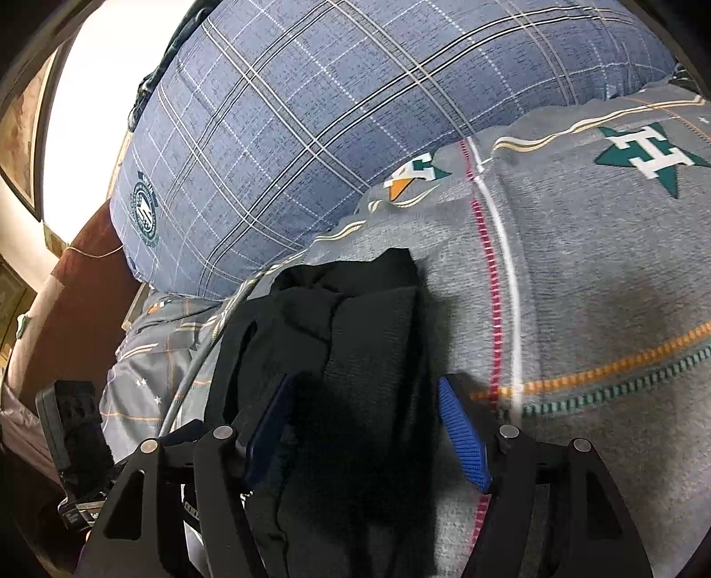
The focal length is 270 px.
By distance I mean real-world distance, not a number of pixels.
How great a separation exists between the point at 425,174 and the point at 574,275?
8.20 inches

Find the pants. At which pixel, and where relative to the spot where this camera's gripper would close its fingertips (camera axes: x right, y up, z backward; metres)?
[365, 337], offset (0.000, 0.022, 0.005)

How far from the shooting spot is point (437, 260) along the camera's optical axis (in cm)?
16.4

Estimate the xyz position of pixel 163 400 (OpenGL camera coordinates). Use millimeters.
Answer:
(-387, -183, -406)

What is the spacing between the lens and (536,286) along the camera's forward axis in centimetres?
11.5

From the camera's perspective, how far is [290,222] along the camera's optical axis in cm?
38.5

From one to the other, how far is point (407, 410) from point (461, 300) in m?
0.067

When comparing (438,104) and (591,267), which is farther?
(438,104)

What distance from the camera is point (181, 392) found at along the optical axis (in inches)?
14.05

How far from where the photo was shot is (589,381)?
7.8cm

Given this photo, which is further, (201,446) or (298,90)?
(298,90)

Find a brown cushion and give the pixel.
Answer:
(75, 284)

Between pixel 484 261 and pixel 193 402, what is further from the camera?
pixel 193 402

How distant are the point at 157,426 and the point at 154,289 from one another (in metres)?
0.396

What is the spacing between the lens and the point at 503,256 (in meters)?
0.135

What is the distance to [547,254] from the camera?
11.7 centimetres

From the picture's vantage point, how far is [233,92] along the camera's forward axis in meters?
0.265

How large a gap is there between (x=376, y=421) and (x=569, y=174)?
186mm

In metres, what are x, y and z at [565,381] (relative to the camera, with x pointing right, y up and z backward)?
(0.082, -0.030, -0.086)

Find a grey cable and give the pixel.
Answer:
(195,364)
